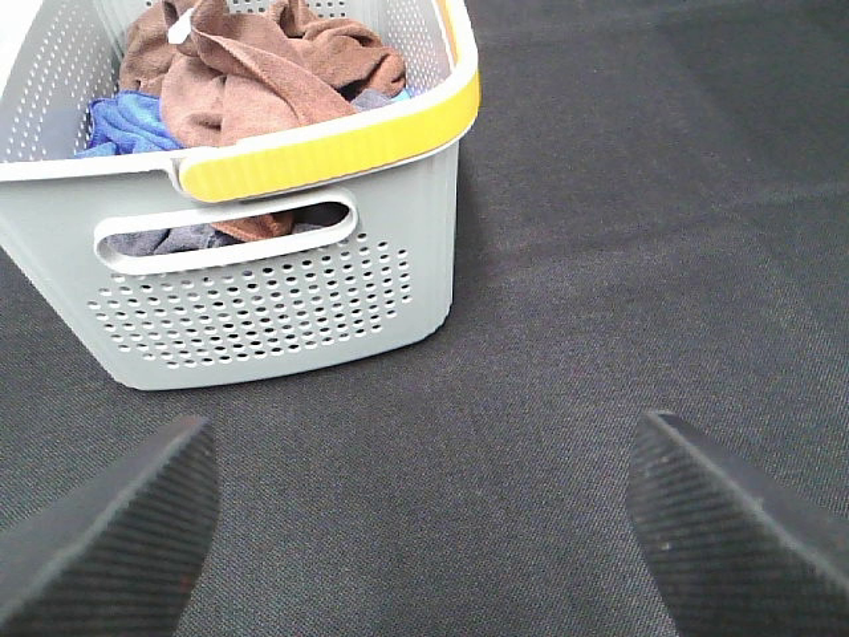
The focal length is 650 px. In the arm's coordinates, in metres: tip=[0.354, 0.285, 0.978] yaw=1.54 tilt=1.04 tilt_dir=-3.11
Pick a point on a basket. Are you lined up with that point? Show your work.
Basket: at (265, 305)
Where the gripper would land if it went straight down: below the picture
Gap right in the picture: about -0.095 m
Gap up in the picture: about 0.161 m
Picture right, in the arm's axes = (cos(yaw), sin(yaw)) = (cos(1.54), sin(1.54)) = (0.031, 1.000)
Picture up, in the arm's axes = (-sin(yaw), cos(yaw)) = (-1.000, 0.031)
Move = gap right * picture right + gap up * picture up = -0.095 * (0.031, 1.000) + 0.161 * (-1.000, 0.031) = (-0.164, -0.090) m
New position = tip + move = (0.354, 0.285) + (-0.164, -0.090) = (0.190, 0.195) m
Distance to move = sqrt((-0.164)^2 + (-0.090)^2) = 0.187 m
Lined up (within 0.02 m)? 0.187 >= 0.02, so no
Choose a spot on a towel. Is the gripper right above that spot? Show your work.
Towel: at (252, 80)
Where the gripper would land if it went straight down: below the picture
Gap right in the picture: about -0.118 m
Gap up in the picture: about 0.316 m
Picture right, in the arm's axes = (cos(yaw), sin(yaw)) = (cos(1.54), sin(1.54)) = (0.031, 1.000)
Picture up, in the arm's axes = (-sin(yaw), cos(yaw)) = (-1.000, 0.031)
Move = gap right * picture right + gap up * picture up = -0.118 * (0.031, 1.000) + 0.316 * (-1.000, 0.031) = (-0.320, -0.108) m
New position = tip + move = (0.354, 0.285) + (-0.320, -0.108) = (0.034, 0.177) m
Distance to move = sqrt((-0.320)^2 + (-0.108)^2) = 0.338 m
Lined up (within 0.02 m)? 0.338 >= 0.02, so no
